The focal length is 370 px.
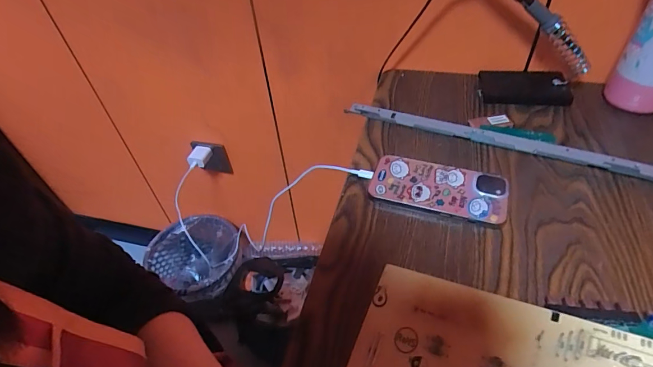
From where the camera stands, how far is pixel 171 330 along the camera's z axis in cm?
30.8

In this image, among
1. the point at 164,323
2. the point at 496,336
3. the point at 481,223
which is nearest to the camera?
the point at 496,336

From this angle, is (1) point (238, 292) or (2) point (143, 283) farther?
(1) point (238, 292)

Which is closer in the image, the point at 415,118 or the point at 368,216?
the point at 368,216

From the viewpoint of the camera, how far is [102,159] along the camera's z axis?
1.097 m

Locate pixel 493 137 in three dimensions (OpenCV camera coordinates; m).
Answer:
(0.206, -0.057, 0.459)

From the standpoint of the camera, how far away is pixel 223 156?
3.055 feet

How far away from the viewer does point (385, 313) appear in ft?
0.729

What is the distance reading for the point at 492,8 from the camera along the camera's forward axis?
0.456m

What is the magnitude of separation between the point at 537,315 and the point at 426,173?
0.262 metres

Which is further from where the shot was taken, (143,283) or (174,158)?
(174,158)

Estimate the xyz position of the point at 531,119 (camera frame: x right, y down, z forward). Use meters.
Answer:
(0.266, -0.083, 0.483)

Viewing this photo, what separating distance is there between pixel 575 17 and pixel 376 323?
20.09 inches

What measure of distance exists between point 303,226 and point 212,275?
0.267 m

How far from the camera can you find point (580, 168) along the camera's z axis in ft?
1.377

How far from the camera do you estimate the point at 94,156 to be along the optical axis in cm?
108.8

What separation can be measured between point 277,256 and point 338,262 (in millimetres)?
683

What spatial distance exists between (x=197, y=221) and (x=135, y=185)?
24.3cm

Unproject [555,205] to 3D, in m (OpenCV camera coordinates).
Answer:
(0.240, 0.023, 0.392)

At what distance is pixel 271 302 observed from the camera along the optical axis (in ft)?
2.983

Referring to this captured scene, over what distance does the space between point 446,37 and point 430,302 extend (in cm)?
43.6

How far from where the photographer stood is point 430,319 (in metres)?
0.204

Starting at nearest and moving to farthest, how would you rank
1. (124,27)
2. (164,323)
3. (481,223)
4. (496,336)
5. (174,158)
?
(496,336) < (164,323) < (481,223) < (124,27) < (174,158)
